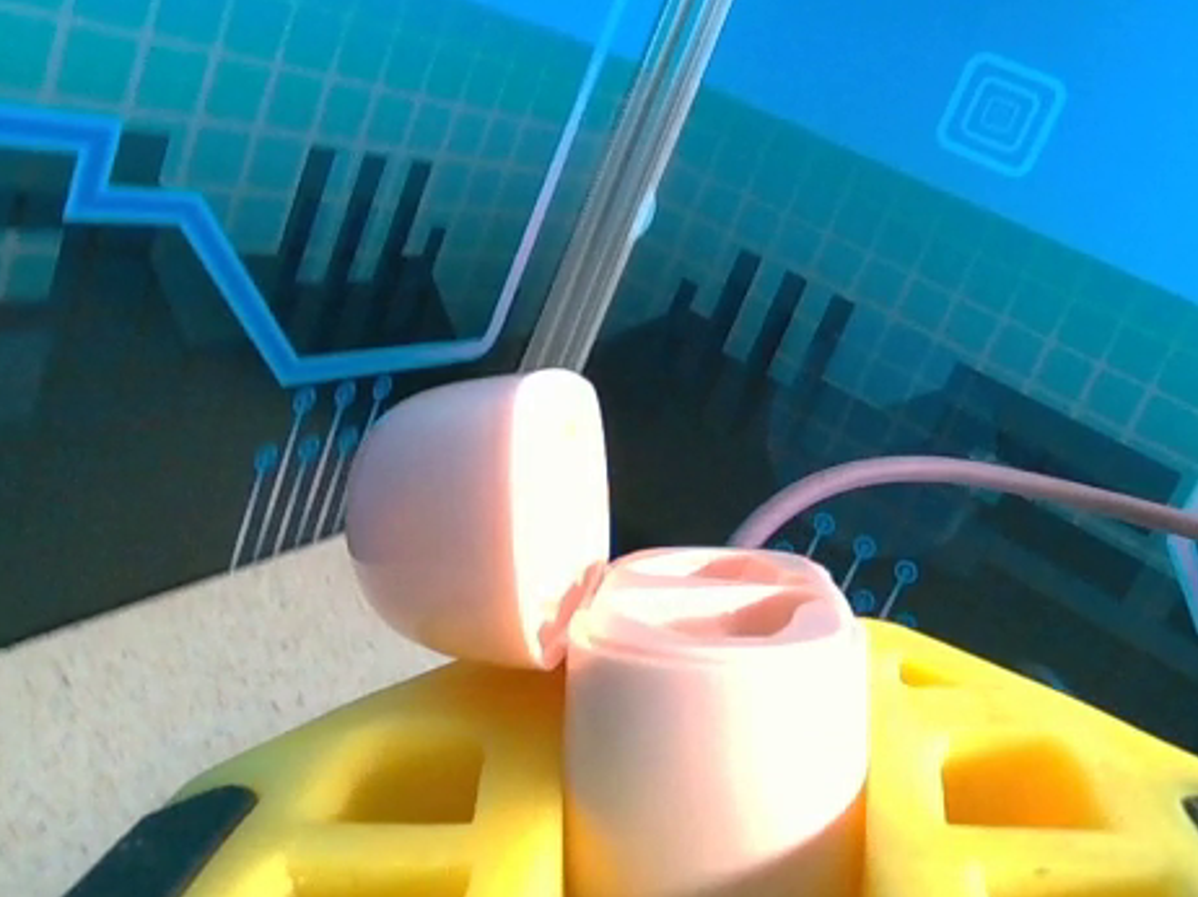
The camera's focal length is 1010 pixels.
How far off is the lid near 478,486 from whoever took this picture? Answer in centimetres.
7.0 centimetres

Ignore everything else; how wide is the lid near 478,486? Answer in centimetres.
2.2 centimetres

